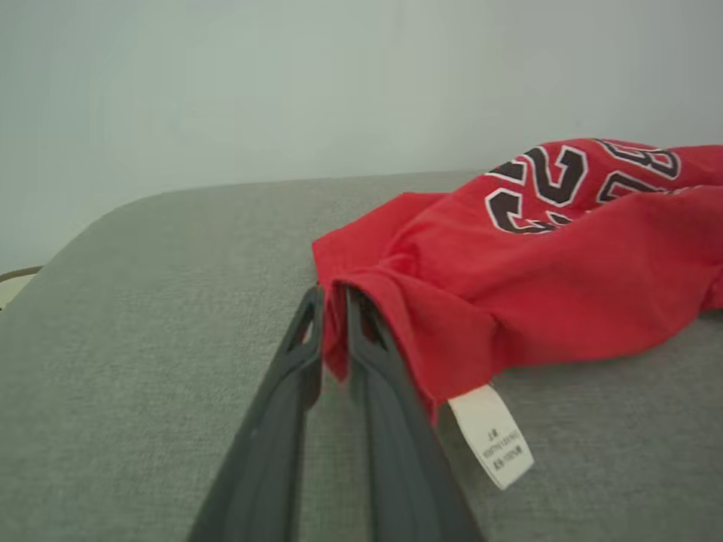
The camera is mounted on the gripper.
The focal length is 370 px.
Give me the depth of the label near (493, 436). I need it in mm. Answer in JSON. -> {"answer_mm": 135}
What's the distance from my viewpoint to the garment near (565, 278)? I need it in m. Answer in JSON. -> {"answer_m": 0.159}
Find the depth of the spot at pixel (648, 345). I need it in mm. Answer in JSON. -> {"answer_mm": 176}
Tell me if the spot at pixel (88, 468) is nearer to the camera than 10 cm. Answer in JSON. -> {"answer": false}
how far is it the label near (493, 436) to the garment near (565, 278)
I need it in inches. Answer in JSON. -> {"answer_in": 2.9}
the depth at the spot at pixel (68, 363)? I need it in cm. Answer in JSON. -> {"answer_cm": 19.1}
